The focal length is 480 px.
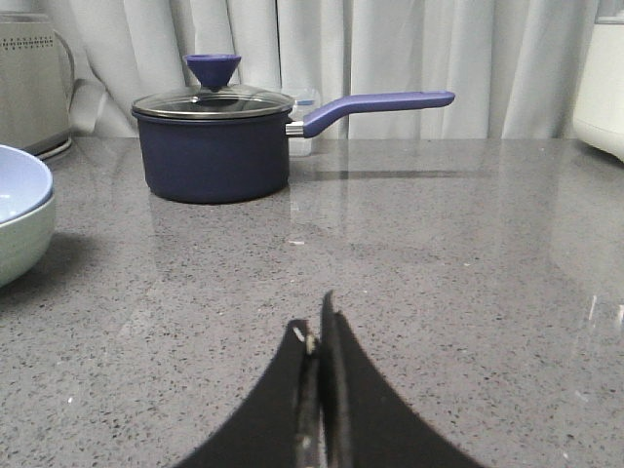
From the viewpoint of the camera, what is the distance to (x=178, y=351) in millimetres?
263

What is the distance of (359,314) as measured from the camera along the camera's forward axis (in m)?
0.29

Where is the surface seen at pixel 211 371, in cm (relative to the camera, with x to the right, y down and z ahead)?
(-5.4, 7.6, 24.6)

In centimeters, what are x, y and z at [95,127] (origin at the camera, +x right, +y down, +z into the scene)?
(-35.4, -15.5, 77.3)

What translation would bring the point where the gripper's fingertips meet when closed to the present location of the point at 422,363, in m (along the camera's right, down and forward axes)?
(0.055, 0.040, 0.131)

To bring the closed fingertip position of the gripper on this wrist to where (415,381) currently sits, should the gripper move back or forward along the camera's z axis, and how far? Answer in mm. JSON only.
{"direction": "forward", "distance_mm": 118}

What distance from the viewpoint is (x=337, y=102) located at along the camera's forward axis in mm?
496

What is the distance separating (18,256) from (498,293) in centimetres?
30.8

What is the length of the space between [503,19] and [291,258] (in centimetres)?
52.8

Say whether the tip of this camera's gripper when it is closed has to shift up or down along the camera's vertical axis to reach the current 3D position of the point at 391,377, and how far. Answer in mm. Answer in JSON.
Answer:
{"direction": "down", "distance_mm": 45}

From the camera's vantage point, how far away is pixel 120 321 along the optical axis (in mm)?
292

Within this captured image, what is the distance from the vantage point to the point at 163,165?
18.84 inches

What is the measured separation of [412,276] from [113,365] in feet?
0.64

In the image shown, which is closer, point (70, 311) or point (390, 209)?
point (70, 311)

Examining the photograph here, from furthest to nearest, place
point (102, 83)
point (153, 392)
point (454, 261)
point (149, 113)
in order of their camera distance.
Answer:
point (102, 83) → point (149, 113) → point (454, 261) → point (153, 392)

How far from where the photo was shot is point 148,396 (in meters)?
0.23

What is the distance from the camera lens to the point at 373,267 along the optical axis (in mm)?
347

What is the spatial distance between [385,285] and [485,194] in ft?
0.73

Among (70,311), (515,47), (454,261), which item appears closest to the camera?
(70,311)

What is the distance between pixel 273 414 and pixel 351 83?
67.8 centimetres

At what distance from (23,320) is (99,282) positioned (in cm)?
5.3

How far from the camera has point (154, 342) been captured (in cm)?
27.2

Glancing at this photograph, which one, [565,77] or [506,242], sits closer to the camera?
[506,242]

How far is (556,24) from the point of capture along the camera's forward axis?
2.179 ft

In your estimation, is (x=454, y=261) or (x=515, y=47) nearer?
(x=454, y=261)

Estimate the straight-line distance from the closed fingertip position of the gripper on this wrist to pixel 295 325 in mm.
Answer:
14

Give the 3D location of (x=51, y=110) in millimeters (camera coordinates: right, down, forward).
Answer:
(-346, -148, 631)
